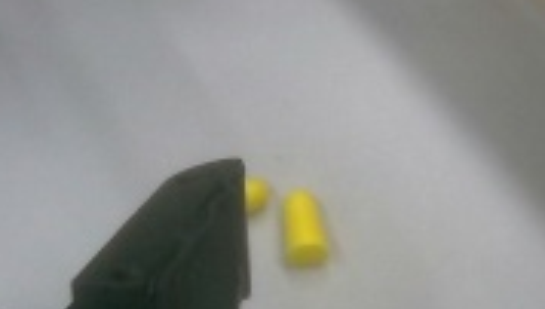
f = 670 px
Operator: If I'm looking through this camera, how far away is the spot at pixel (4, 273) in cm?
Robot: Roughly 21.2 cm.
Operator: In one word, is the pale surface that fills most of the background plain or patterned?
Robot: Plain
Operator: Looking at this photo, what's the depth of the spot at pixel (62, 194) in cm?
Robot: About 22.8 cm from the camera.
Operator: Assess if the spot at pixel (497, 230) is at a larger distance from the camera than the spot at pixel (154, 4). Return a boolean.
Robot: False
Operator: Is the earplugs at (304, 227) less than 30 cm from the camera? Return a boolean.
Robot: True
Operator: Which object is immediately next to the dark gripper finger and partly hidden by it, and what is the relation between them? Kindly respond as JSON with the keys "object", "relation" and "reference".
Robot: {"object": "small yellow rounded object", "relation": "next to and partly hidden by", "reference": "dark gripper finger"}
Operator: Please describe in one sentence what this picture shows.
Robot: The picture is a blurry close view of a dark gripper finger in front of a pale surface, with two small yellow objects beside it, one of them partly hidden.
